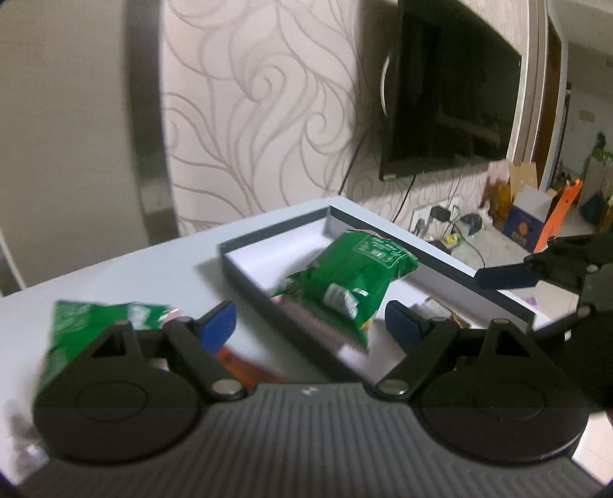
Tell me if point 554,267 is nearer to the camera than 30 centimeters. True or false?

True.

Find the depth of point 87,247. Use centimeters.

34.9 centimeters.

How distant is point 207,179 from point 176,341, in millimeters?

447 millimeters.

